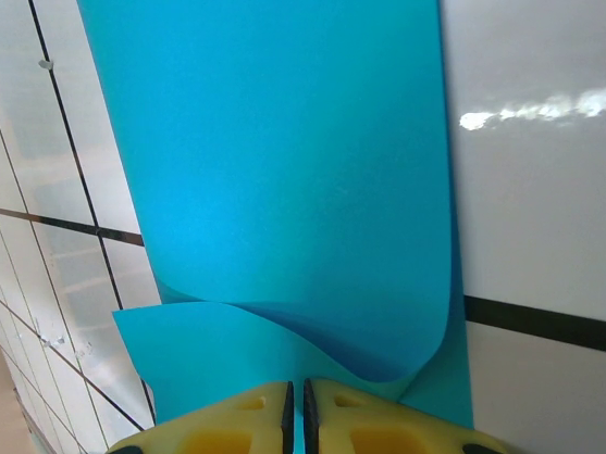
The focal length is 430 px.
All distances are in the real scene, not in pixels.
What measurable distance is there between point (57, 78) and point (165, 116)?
6.9 cm

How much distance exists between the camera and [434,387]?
70 millimetres

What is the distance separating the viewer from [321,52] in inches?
2.63

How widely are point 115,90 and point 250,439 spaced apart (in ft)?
0.307

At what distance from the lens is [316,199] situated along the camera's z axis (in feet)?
0.251

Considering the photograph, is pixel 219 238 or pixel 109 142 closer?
pixel 219 238

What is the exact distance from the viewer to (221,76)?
84mm

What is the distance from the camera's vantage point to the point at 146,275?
0.454 feet

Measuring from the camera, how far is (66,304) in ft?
0.740

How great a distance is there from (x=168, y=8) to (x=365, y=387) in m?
0.085

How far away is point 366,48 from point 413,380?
0.054 metres

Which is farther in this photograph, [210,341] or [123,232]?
[123,232]

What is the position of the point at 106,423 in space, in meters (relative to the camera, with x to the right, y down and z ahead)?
(-0.118, 0.118, 0.248)

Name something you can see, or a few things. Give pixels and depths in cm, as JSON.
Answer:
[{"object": "sheet", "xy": [283, 174], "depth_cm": 8.0}]

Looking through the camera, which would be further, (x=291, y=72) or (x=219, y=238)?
(x=219, y=238)

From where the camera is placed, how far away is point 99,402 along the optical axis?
243 mm

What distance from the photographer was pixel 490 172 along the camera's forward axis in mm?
54

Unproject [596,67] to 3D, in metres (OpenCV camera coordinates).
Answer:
(0.029, -0.016, 0.044)
